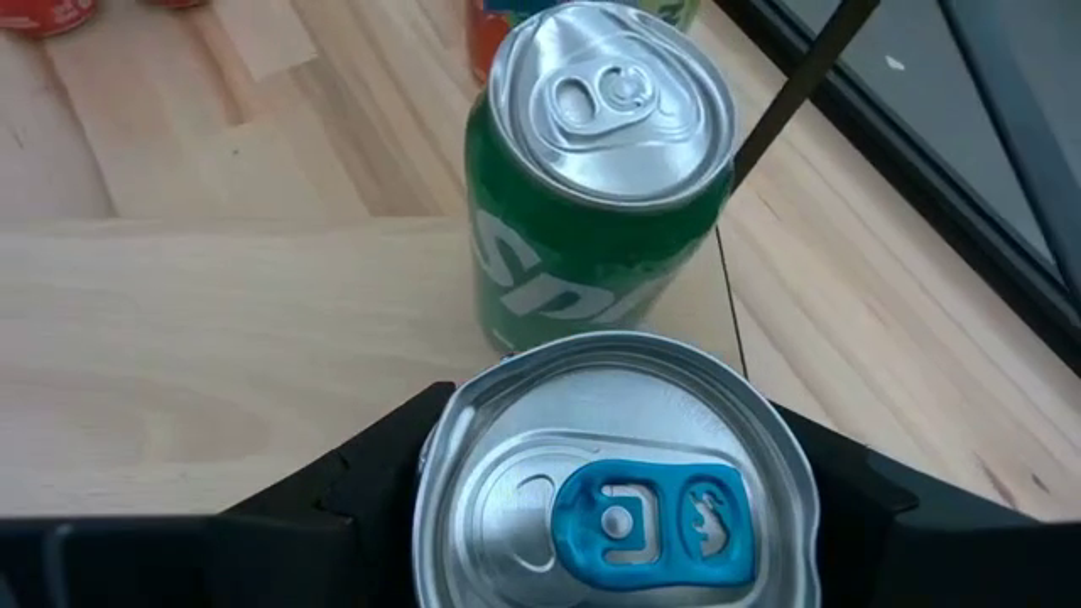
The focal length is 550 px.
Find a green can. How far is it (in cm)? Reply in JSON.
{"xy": [602, 127], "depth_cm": 10.9}
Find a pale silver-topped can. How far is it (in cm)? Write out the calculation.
Position in the image: (617, 492)
Edge pixels: (421, 469), (809, 469)
Size in the image = 809 - 421 = 388 px
Physical size ≈ 5.1 cm
Distance from the camera = focal length · physical size / size in the image = 550 · 5.1 / 388 = 7.2 cm
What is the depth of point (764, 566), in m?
0.068
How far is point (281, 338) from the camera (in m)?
0.217
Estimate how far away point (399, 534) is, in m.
0.072
